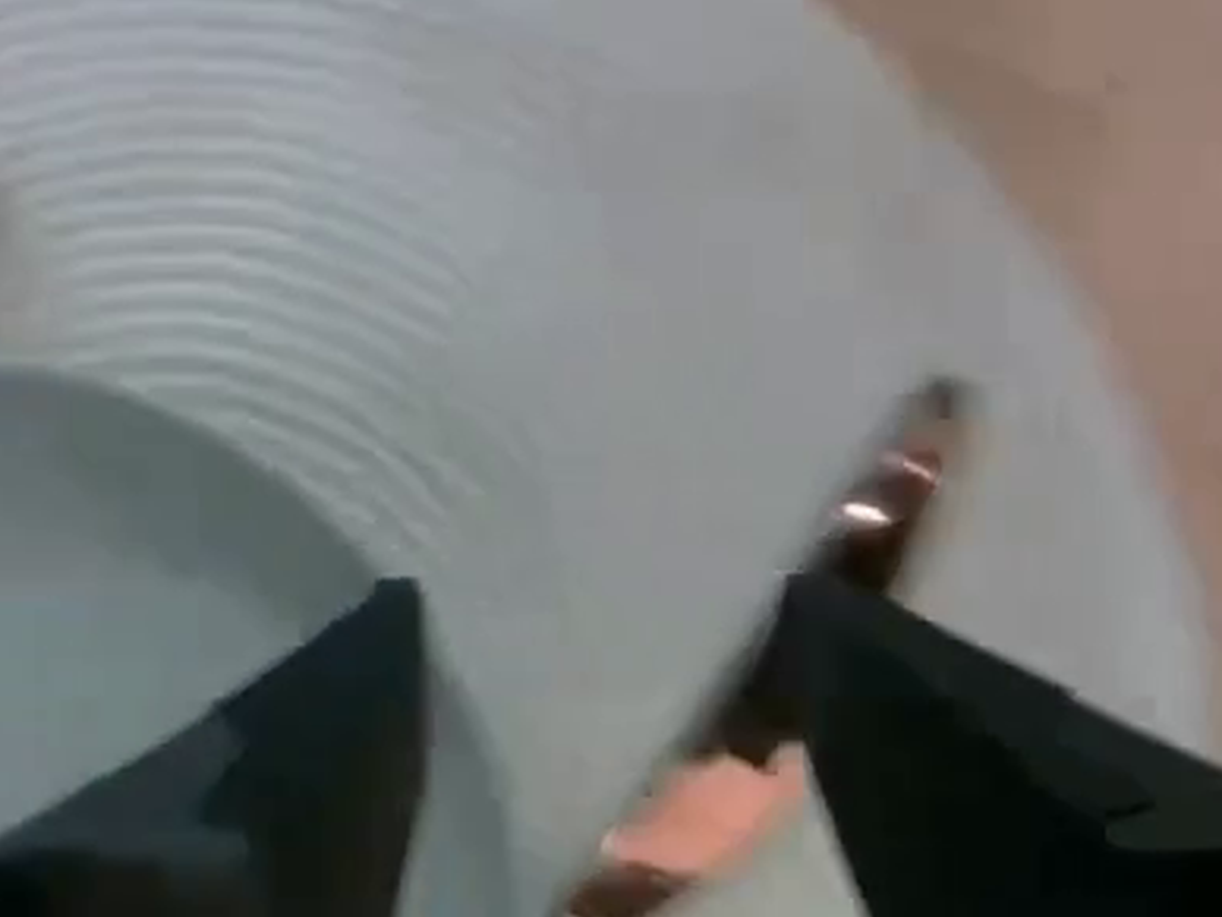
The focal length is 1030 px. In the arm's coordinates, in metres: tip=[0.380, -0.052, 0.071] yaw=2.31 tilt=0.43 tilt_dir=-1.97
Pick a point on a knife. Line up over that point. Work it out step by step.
Knife: at (757, 757)
Spot straight below the gripper: (688, 568)
Gap right in the picture ~ 0.012 m
Gap up in the picture ~ -0.033 m
Picture right, in the arm's axes = (cos(yaw), sin(yaw)) = (cos(2.31), sin(2.31)) = (-0.674, 0.739)
Picture up, in the arm's axes = (-sin(yaw), cos(yaw)) = (-0.739, -0.674)
Move = gap right * picture right + gap up * picture up = 0.012 * (-0.674, 0.739) + (-0.033) * (-0.739, -0.674) = (0.016, 0.031) m
Target = tip + move = (0.380, -0.052) + (0.016, 0.031) = (0.396, -0.021) m
Distance to move = sqrt(0.016**2 + 0.031**2) = 0.035 m
Lined up to begin with (within 0.02 m)? 0.035 >= 0.02, so no
